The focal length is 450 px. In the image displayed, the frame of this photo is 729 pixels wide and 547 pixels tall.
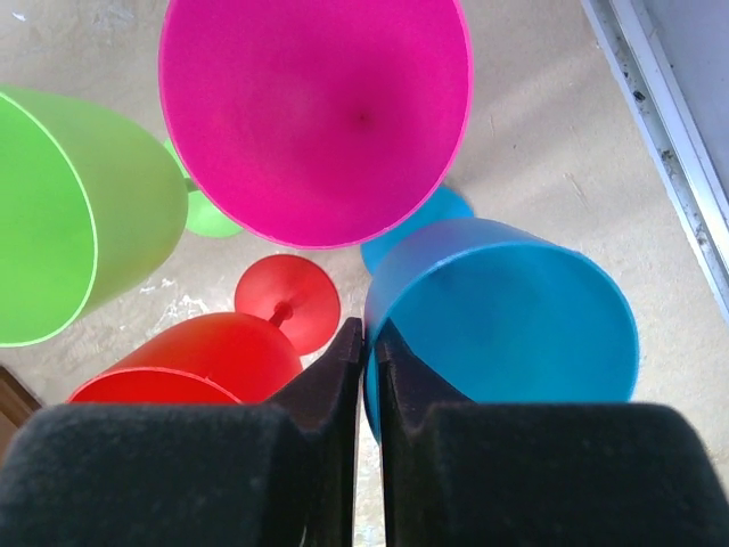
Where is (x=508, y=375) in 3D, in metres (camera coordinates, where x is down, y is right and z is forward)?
(0.038, 0.055, 0.179)

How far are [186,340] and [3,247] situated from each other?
3.36 inches

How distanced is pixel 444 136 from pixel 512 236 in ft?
0.110

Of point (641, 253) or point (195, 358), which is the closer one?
point (195, 358)

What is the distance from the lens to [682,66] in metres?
0.252

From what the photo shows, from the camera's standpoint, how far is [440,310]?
195mm

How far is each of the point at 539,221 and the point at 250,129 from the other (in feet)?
0.645

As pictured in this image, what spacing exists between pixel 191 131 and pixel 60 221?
119 millimetres

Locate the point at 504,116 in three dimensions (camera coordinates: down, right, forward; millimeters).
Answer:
(-96, 78, 264)

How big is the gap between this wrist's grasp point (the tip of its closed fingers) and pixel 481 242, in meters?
0.049

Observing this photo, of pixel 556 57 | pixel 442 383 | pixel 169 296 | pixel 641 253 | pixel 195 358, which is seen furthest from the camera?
pixel 169 296

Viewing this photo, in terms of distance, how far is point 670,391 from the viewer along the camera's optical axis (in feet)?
0.991

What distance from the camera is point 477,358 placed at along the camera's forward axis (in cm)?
18.9

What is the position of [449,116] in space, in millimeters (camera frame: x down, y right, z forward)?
(-45, 21, 123)

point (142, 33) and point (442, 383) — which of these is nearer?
point (442, 383)

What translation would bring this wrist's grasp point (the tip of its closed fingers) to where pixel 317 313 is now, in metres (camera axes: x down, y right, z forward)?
(0.008, -0.036, 0.157)

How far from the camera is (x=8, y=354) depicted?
34.8 cm

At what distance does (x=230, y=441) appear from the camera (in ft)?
0.109

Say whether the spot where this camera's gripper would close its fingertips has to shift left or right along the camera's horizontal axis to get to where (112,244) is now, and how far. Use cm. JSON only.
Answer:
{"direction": "left", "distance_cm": 8.0}

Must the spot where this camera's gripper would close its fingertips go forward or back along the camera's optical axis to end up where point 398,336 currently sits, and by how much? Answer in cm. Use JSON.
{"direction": "back", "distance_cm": 2.4}

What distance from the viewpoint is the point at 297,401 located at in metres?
0.081

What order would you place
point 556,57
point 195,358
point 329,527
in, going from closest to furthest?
point 329,527 → point 195,358 → point 556,57

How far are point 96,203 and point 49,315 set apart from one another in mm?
57

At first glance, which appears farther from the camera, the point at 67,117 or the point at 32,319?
the point at 32,319

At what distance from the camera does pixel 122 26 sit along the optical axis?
0.272 metres

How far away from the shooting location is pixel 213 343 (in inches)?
6.41

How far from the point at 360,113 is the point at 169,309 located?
208 millimetres
